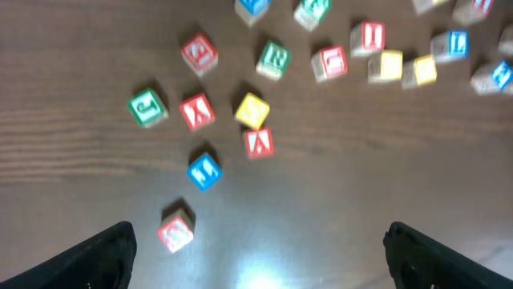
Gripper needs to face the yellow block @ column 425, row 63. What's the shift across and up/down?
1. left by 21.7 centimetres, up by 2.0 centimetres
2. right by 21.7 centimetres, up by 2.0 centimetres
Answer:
2.
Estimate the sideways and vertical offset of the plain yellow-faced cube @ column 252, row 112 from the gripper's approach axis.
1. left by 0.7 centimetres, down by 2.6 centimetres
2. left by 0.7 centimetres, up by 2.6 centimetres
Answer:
1.
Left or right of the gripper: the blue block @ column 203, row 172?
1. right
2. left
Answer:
2.
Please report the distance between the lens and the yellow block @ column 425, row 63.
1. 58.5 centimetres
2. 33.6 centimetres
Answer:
2.
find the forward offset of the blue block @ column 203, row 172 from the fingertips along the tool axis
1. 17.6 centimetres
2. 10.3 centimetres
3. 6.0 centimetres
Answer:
1.
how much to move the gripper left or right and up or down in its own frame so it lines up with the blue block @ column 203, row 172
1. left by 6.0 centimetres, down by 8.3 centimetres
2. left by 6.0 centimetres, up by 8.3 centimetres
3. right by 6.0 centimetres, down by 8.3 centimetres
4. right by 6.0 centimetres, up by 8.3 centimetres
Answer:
1.
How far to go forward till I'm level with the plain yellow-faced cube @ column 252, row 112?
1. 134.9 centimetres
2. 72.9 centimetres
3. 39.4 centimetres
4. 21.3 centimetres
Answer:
4.
